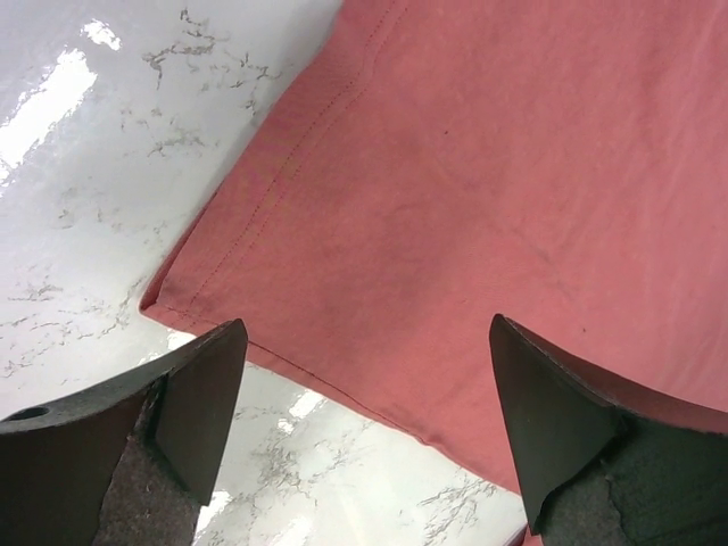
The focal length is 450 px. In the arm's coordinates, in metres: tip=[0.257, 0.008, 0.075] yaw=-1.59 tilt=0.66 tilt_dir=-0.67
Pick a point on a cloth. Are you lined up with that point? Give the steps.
Cloth: pixel (471, 159)
Where the gripper would land if lowered vertically: (305, 268)
Error right in the image ≈ 0.087 m
Error up in the image ≈ 0.045 m
Image right, in the arm's axes = (cos(yaw), sin(yaw)) = (cos(-1.59), sin(-1.59)) = (-0.019, -1.000)
Image up, in the arm's axes = (-sin(yaw), cos(yaw)) = (1.000, -0.019)
Move = error right × image right + error up × image up = 0.087 × (-0.019, -1.000) + 0.045 × (1.000, -0.019) = (0.043, -0.088) m
Target = tip + move = (0.257, 0.008) + (0.043, -0.088) = (0.300, -0.080) m
Distance to move = √(0.043² + (-0.088)²) = 0.098 m
Lined up (within 0.02 m)? 0.098 ≥ 0.02, so no
